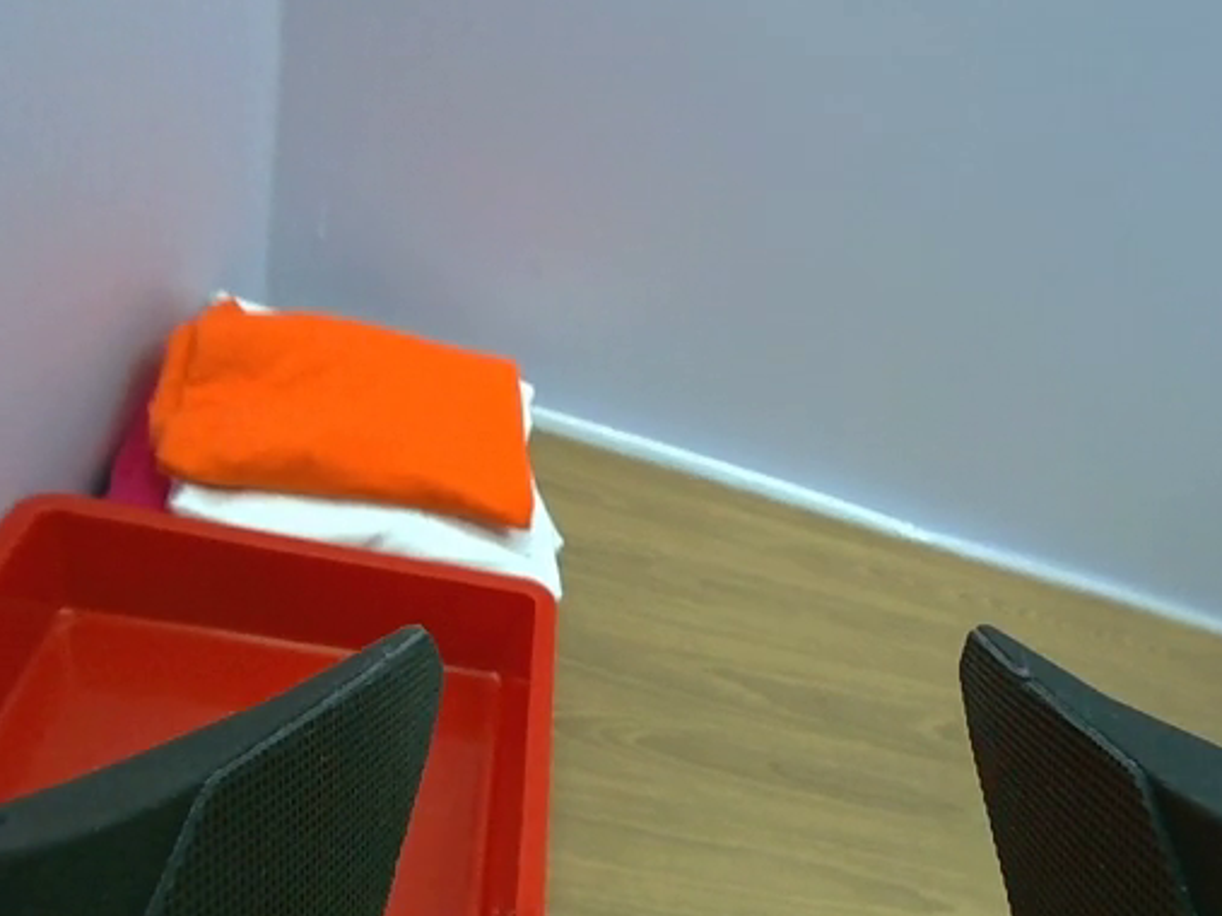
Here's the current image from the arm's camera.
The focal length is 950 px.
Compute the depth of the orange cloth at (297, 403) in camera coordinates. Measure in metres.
approx. 0.586 metres
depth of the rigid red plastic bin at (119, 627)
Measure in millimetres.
approx. 538 millimetres
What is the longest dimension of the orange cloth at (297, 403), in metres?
approx. 0.224 metres
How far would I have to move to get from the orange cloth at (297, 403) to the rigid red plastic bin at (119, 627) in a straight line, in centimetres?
approx. 16.5 centimetres
